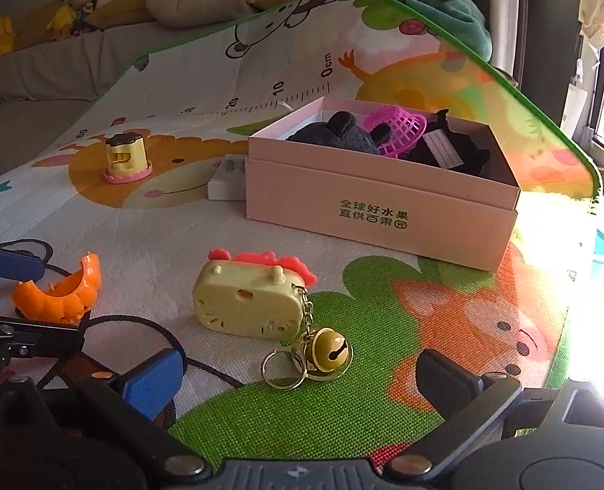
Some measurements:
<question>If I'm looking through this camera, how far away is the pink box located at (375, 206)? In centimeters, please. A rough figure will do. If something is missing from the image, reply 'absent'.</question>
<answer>27 centimetres</answer>
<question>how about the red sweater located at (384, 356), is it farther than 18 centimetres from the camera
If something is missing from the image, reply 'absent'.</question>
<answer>absent</answer>
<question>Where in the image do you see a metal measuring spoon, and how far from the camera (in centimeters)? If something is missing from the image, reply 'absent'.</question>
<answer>absent</answer>
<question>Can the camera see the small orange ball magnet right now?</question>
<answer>no</answer>
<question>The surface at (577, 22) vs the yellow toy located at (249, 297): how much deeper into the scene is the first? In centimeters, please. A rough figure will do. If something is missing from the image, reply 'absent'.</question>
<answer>61 centimetres</answer>
